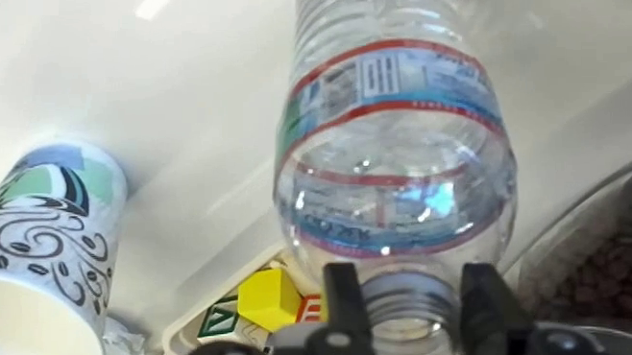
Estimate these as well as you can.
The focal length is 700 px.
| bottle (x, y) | [393, 143] |
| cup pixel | [37, 248] |
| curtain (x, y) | Not in frame. |
